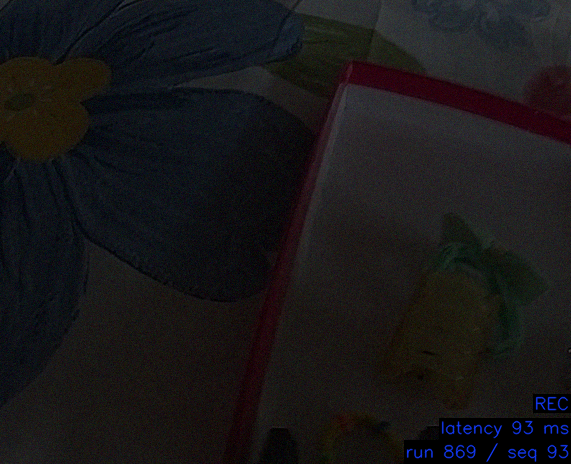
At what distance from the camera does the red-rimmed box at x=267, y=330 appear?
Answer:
approximately 5.2 inches
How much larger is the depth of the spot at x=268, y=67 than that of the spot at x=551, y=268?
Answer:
approximately 1.9 inches
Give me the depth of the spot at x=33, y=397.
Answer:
approximately 5.0 inches
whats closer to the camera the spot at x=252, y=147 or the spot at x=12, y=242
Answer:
the spot at x=12, y=242
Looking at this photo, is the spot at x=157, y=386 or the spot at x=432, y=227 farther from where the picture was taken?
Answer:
the spot at x=432, y=227
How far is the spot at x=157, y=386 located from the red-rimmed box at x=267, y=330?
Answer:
approximately 1.4 inches
